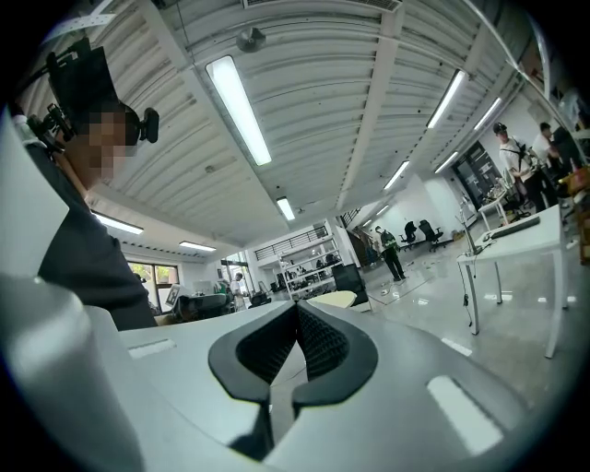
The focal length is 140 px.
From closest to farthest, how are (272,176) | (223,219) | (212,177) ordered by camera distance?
(212,177)
(272,176)
(223,219)

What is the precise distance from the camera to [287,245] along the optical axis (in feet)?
16.67

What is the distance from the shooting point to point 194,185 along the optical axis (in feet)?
6.09

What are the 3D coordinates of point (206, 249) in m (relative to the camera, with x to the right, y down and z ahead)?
(-2.456, 0.428, 3.366)

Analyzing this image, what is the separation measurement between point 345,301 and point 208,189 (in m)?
2.55

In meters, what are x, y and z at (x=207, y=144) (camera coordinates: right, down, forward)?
(-1.090, -1.097, 1.362)

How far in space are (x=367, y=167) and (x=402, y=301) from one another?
304.3 centimetres

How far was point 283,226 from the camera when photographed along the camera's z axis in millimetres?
4518

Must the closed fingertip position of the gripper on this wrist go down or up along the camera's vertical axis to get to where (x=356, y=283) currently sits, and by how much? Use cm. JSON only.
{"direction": "down", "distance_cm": 82.9}

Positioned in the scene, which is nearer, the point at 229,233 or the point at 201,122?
the point at 201,122

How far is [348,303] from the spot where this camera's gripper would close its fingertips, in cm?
124.2

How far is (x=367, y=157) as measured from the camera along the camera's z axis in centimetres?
263.9

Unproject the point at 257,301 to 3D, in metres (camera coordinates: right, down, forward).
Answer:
(-0.663, 1.160, 2.173)

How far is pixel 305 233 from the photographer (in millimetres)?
5118

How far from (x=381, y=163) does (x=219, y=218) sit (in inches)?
164.96

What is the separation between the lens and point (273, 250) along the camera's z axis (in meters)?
5.07

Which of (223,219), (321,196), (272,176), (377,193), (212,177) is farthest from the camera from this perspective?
(377,193)

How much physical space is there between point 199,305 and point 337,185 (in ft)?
12.37

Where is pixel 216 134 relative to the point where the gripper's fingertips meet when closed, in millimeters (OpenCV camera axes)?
(-940, -1223, 1186)

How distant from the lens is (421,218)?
14.239 ft

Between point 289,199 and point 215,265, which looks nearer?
point 289,199

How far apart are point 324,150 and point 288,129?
2.699 feet

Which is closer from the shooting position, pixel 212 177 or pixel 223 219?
pixel 212 177

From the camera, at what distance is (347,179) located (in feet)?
10.47

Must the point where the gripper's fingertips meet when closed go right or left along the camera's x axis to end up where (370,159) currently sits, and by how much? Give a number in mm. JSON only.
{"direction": "right", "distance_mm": 1696}

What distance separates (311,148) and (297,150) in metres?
0.24

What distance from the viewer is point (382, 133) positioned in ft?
6.63
